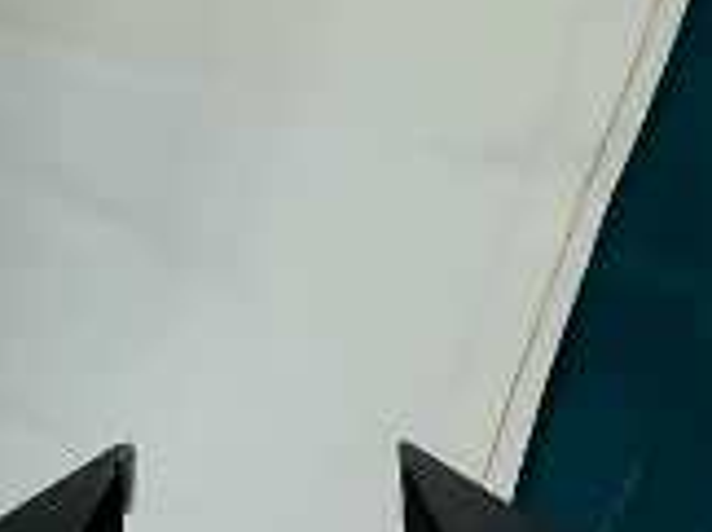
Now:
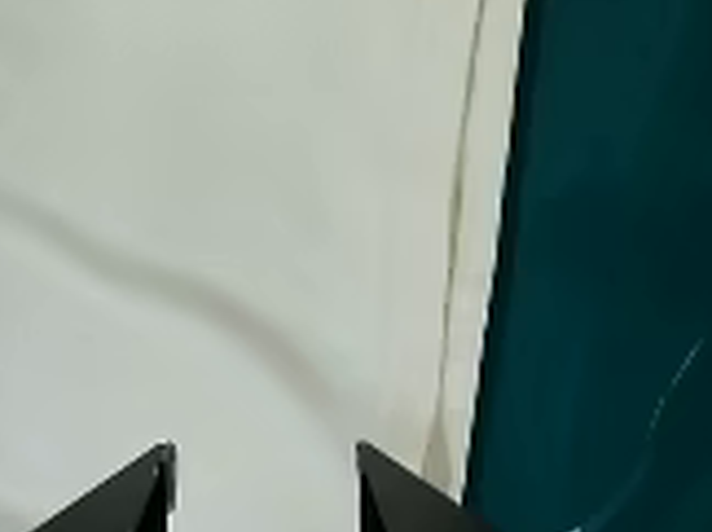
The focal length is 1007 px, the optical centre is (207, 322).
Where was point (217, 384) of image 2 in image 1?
out of view
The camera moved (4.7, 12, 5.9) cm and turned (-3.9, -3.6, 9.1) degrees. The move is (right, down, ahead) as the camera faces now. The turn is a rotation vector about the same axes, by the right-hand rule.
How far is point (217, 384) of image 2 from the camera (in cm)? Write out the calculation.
Match in image 1: out of view, so can't triangulate
Estimated depth ~ 34.6 cm
